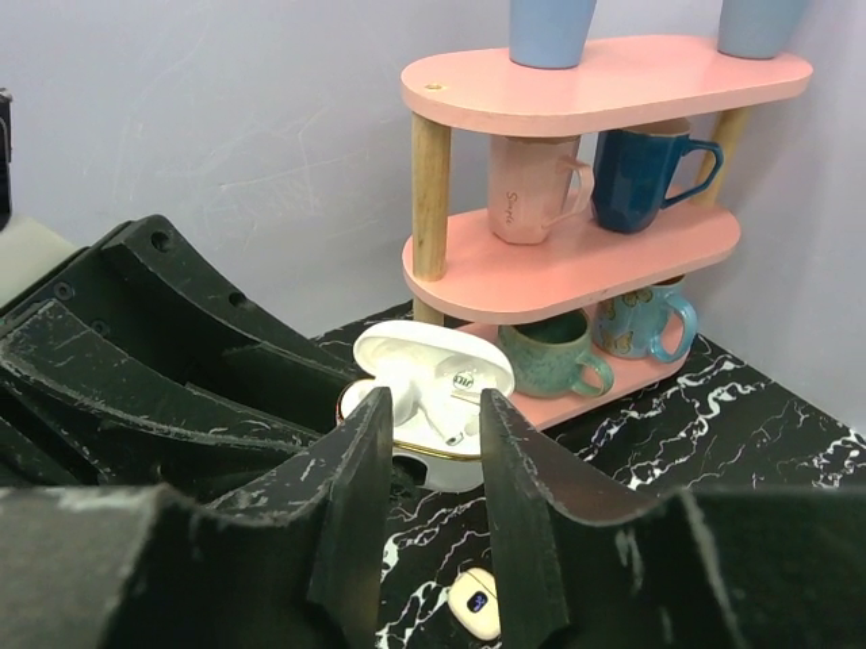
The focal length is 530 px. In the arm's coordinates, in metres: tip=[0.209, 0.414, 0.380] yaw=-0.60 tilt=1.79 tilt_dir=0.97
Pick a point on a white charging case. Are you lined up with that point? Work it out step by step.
White charging case: pixel (430, 354)
Going straight down, the gripper lands at: (431, 473)
Gap right in the picture ~ 0.000 m
Gap up in the picture ~ 0.025 m
Picture right, in the arm's axes = (cos(yaw), sin(yaw)) = (cos(-0.60), sin(-0.60)) = (0.825, -0.565)
Picture up, in the arm's axes = (-sin(yaw), cos(yaw)) = (0.565, 0.825)
Move = gap right * picture right + gap up * picture up = 0.000 * (0.825, -0.565) + 0.025 * (0.565, 0.825) = (0.014, 0.021) m
Goal = tip + move = (0.209, 0.414) + (0.014, 0.021) = (0.223, 0.435) m
Distance to move = sqrt(0.014**2 + 0.021**2) = 0.025 m
Lined up (within 0.02 m)? 0.025 >= 0.02, so no
